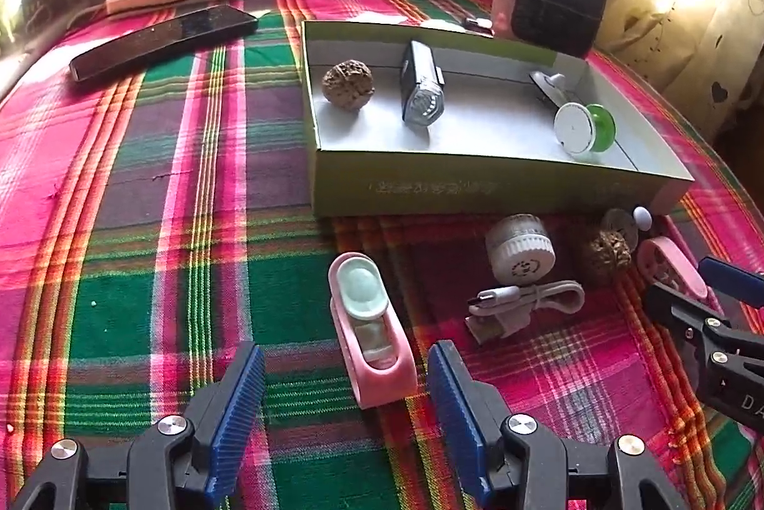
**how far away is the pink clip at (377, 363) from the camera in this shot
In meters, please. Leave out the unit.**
0.109

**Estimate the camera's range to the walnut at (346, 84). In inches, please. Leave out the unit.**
7.4

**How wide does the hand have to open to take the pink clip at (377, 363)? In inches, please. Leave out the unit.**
0.7

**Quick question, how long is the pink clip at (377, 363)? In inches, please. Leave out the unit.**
1.9

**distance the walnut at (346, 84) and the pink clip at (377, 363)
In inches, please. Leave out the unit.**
5.7

